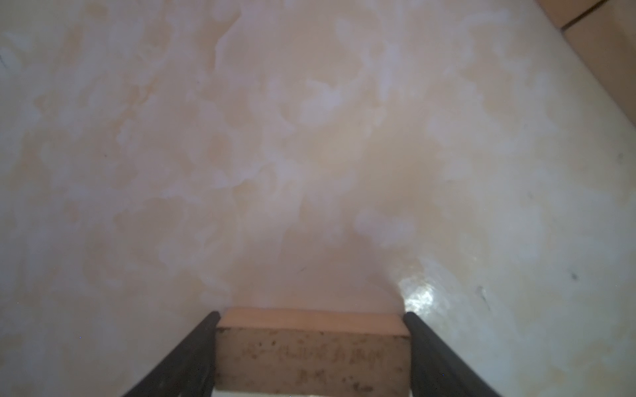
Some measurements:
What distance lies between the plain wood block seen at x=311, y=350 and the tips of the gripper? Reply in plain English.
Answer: From the end effector fingertips to the plain wood block seen at x=311, y=350 it is 12 mm.
